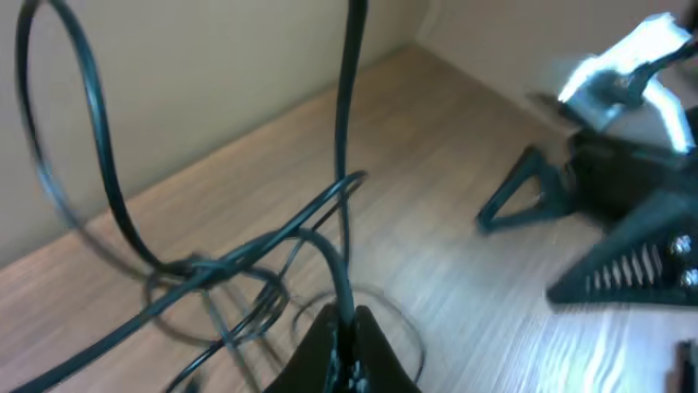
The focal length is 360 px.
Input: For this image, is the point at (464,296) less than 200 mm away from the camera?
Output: no
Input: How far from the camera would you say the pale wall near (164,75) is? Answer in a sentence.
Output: The pale wall near (164,75) has a depth from the camera of 407 mm.
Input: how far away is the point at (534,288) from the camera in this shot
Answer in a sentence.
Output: The z-distance from the camera to the point at (534,288) is 537 mm.
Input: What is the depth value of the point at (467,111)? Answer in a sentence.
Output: The range from the camera to the point at (467,111) is 798 mm.
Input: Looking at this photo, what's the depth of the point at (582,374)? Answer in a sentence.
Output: The photo places the point at (582,374) at a depth of 467 mm.
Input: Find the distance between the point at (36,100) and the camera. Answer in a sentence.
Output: The distance between the lens and the point at (36,100) is 317 mm.
